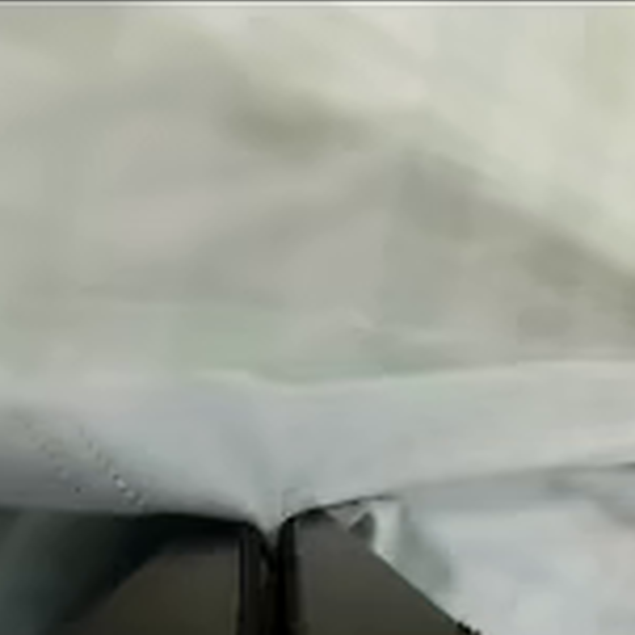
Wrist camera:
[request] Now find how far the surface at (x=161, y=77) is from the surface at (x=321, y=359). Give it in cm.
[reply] About 10.3 centimeters.
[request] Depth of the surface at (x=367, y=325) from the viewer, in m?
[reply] 0.343 meters or so.
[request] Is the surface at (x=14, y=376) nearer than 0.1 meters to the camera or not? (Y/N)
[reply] N
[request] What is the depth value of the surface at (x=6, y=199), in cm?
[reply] Somewhere near 25.5 centimeters.
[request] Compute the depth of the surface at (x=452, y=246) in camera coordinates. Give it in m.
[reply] Depth: 0.368 meters.
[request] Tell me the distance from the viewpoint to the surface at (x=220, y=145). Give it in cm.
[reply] The surface at (x=220, y=145) sits about 29.7 centimeters away.
